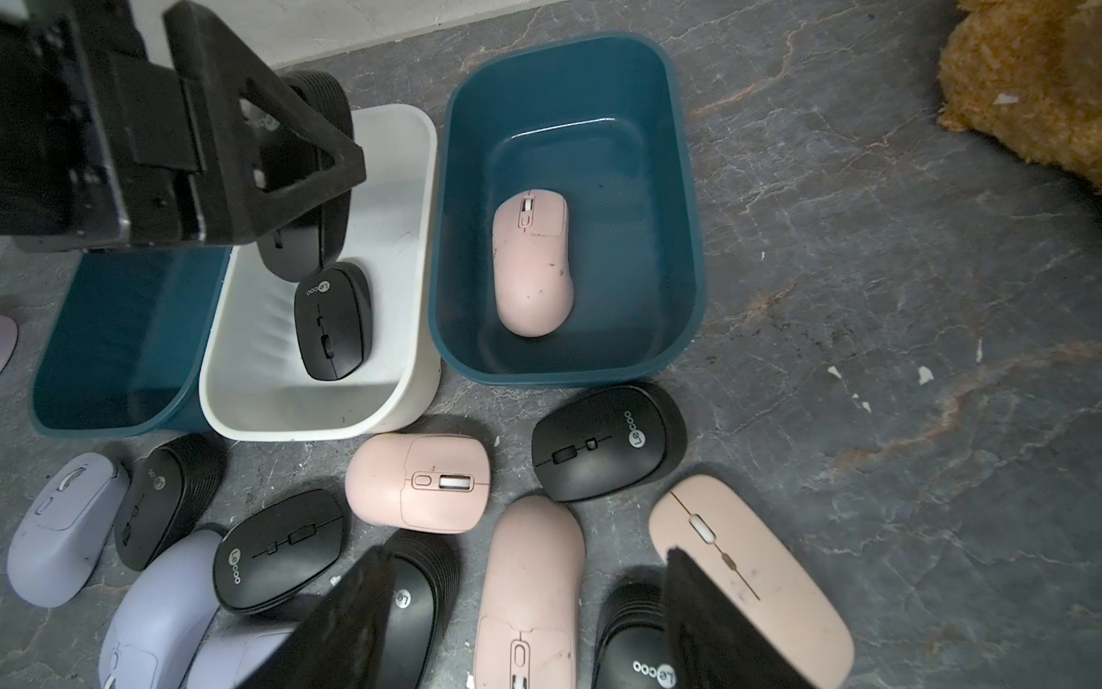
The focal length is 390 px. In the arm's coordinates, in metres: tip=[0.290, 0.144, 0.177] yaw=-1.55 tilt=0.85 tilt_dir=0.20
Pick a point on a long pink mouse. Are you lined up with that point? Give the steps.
Long pink mouse: pixel (528, 573)
Where the gripper would land if lowered straight down: (586, 527)
Gap right in the image ≈ -0.031 m
Gap up in the image ≈ -0.021 m
Image right, in the arm's axes = (cos(yaw), sin(yaw)) = (cos(-1.55), sin(-1.55)) = (0.021, -1.000)
Image up, in the arm's axes = (-sin(yaw), cos(yaw)) = (1.000, 0.021)
Move = gap right × image right + gap up × image up = -0.031 × (0.021, -1.000) + (-0.021) × (1.000, 0.021) = (-0.022, 0.031) m
New position = tip + move = (0.290, 0.144) + (-0.022, 0.031) = (0.268, 0.175) m
Length of the move = √((-0.022)² + 0.031²) = 0.038 m
Lined up (within 0.02 m)? 0.038 ≥ 0.02, so no
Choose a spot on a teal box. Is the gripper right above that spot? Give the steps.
Teal box: pixel (685, 179)
Where the gripper would land if lowered straight down: (586, 527)
Gap right in the image ≈ 0.073 m
Gap up in the image ≈ 0.184 m
Image right, in the arm's axes = (cos(yaw), sin(yaw)) = (cos(-1.55), sin(-1.55)) = (0.021, -1.000)
Image up, in the arm's axes = (-sin(yaw), cos(yaw)) = (1.000, 0.021)
Move = gap right × image right + gap up × image up = 0.073 × (0.021, -1.000) + 0.184 × (1.000, 0.021) = (0.186, -0.069) m
New position = tip + move = (0.290, 0.144) + (0.186, -0.069) = (0.476, 0.075) m
Length of the move = √(0.186² + (-0.069)²) = 0.198 m
Lined up (within 0.02 m)? 0.198 ≥ 0.02, so no
